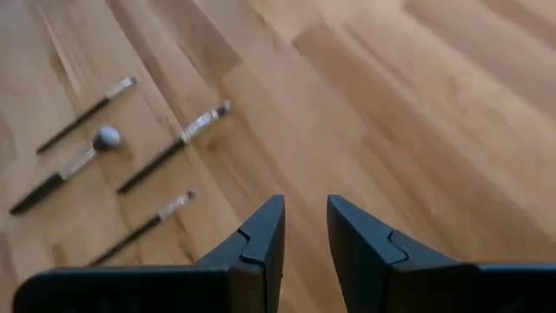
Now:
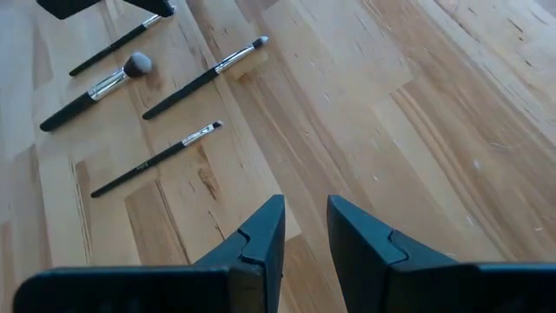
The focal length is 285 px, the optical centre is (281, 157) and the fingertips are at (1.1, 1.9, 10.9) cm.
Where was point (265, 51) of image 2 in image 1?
[229, 117]
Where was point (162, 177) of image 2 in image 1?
[143, 253]
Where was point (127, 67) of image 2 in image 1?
[95, 141]
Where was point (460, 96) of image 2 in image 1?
[411, 146]
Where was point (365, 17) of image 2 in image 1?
[317, 77]
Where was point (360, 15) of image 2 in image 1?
[314, 75]
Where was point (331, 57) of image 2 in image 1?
[292, 118]
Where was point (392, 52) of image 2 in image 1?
[345, 107]
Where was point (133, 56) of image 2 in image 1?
[100, 130]
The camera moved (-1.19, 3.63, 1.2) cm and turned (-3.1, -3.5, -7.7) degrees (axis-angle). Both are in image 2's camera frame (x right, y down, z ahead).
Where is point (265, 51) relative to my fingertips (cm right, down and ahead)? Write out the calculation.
Match in image 1: (229, 117)
Lens distortion: small
Corrected for the turn = (229, 117) rotated by (3.1, 3.5, 7.7) degrees = (253, 96)
Shift in y = 96 − 51 = 45 px
Pixels from centre = 96 − 157 = -61 px
Depth = (focal length × move down − pixels from centre × move ahead) ÷ shift = (285 × 3.63 − (-61) × 1.2) ÷ 45 = (1034.55 − (-73.2)) ÷ 45 = 1107.75 ÷ 45 = 24.6 cm
Right of the camera = (x − centre x) × depth ÷ focal length = (265 − 281) × 24.6 ÷ 285 = -1.4 cm
Down from the camera = (y − centre y) × depth ÷ focal length = (51 − 157) × 24.6 ÷ 285 = -9.1 cm
From the fingertips = (right, down, depth) − fingertips = (-1.4, -9.1, 24.6) − (1.1, 1.9, 10.9) = (-2.5, -11.0, 13.7) cm
Would closing now pinch that exact spot? no
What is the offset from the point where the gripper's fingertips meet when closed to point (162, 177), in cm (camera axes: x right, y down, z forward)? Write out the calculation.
Match in image 1: (143, 253)
Lens distortion: small
Corrected for the turn = (143, 253) rotated by (3.1, 3.5, 7.7) degrees = (156, 216)
Shift in y = 216 − 177 = 39 px
Pixels from centre = 216 − 157 = 59 px
Depth = (focal length × move down − pixels from centre × move ahead) ÷ shift = (285 × 3.63 − 59 × 1.2) ÷ 39 = (1034.55 − 70.8) ÷ 39 = 963.75 ÷ 39 = 24.7 cm
Right of the camera = (x − centre x) × depth ÷ focal length = (162 − 281) × 24.7 ÷ 285 = -10.3 cm
Down from the camera = (y − centre y) × depth ÷ focal length = (177 − 157) × 24.7 ÷ 285 = 1.7 cm
From the fingertips = (right, down, depth) − fingertips = (-10.3, 1.7, 24.7) − (1.1, 1.9, 10.9) = (-11.4, -0.2, 13.8) cm
Would closing now pinch that exact spot? no
